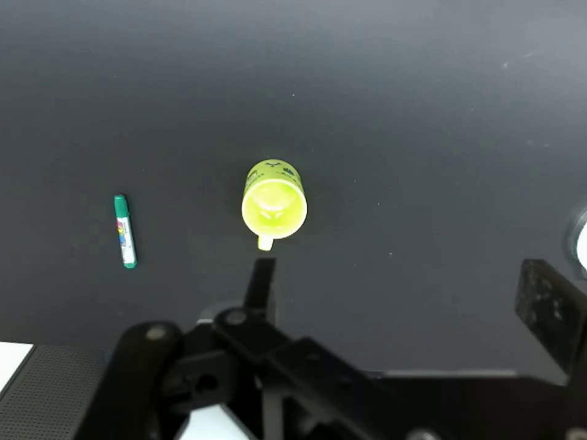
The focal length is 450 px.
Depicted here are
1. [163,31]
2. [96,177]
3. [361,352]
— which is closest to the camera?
[163,31]

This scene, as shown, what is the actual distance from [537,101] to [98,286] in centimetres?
74.5

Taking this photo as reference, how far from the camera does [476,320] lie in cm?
83.0

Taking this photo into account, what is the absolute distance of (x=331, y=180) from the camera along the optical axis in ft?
2.260

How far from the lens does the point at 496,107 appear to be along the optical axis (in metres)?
0.656

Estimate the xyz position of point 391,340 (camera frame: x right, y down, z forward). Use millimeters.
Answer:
(185, 227, 838)

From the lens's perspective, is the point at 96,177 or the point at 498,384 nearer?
the point at 498,384

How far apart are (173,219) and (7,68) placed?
28.6 centimetres

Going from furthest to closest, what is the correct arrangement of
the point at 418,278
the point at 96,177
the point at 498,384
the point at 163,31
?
the point at 418,278
the point at 96,177
the point at 163,31
the point at 498,384

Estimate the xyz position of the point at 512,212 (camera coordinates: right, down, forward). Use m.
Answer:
(0.365, -0.013, 0.731)

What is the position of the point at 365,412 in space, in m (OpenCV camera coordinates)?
(0.012, 0.032, 0.074)

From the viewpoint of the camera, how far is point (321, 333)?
0.819 metres

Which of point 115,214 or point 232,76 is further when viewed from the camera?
point 115,214

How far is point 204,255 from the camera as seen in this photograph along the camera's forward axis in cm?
73.3

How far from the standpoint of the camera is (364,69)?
621mm

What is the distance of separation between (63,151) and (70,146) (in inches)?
0.46

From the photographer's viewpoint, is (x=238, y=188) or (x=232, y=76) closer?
(x=232, y=76)

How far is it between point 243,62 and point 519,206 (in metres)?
0.498

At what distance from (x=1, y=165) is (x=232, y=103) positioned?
0.336m

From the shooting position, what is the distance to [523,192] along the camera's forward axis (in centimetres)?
71.7

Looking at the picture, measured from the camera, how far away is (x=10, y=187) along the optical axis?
2.192ft

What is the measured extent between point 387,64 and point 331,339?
0.488 metres

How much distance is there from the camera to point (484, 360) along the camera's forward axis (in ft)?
2.875
